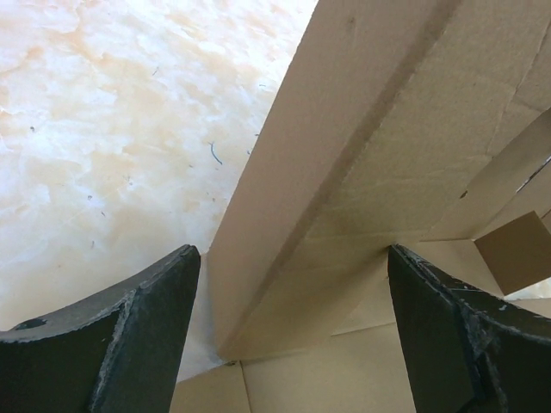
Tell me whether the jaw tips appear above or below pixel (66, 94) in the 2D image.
below

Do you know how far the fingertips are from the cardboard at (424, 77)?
3.3 inches

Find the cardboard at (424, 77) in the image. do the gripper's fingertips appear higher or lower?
lower

